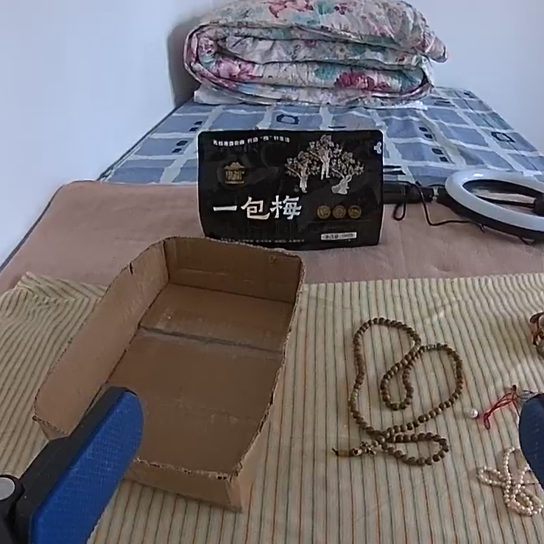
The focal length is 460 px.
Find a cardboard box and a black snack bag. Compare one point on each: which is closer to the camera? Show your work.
Cardboard box: pixel (192, 322), depth ≈ 44.9 cm
Black snack bag: pixel (294, 190), depth ≈ 57.2 cm
Compare the depths: 44.9 < 57.2
Answer: cardboard box
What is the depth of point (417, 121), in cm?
119.0
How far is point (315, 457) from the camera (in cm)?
33.7
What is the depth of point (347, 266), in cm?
56.7
